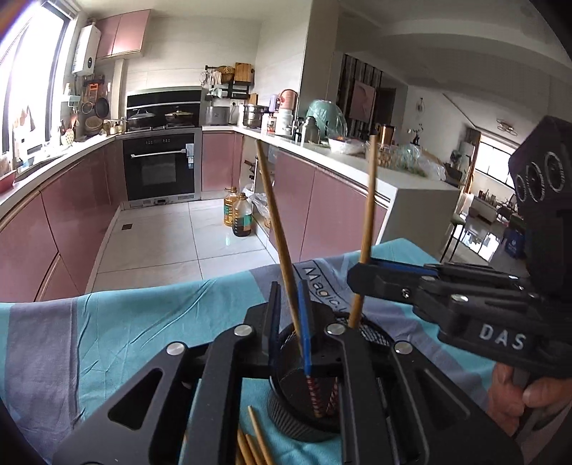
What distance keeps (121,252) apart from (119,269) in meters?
0.197

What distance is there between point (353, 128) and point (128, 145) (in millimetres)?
3161

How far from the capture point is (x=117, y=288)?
3.337 ft

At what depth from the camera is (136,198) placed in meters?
1.833

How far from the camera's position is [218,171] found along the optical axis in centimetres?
213.2

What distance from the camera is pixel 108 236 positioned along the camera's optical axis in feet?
4.514

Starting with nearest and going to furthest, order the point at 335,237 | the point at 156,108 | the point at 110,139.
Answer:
the point at 335,237 < the point at 110,139 < the point at 156,108

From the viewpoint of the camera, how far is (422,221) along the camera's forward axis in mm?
670

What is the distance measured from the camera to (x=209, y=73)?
192.9 centimetres

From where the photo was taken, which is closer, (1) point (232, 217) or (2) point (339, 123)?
(2) point (339, 123)

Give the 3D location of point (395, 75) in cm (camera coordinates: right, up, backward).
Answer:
(199.7, 289.0, -295.0)

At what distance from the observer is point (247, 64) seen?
2052 mm

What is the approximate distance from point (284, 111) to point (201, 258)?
48.24 inches

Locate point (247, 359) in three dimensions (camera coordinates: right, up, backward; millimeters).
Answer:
(-15, -46, -69)

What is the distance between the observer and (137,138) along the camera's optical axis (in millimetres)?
1572

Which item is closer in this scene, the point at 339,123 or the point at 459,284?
the point at 459,284

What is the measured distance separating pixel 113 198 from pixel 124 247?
634 mm

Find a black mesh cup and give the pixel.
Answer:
(297, 419)
